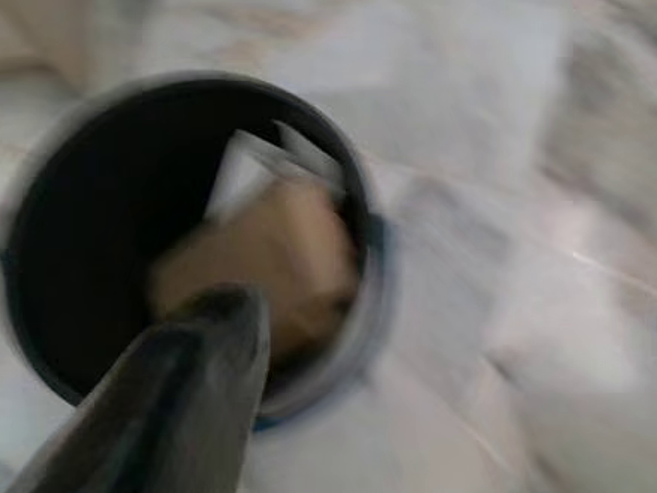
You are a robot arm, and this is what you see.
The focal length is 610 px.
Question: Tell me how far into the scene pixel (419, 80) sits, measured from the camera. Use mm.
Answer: The depth is 858 mm.

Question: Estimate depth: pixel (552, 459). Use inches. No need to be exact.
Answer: Depth: 26 in.

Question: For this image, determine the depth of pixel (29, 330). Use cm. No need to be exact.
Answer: 47 cm, roughly.

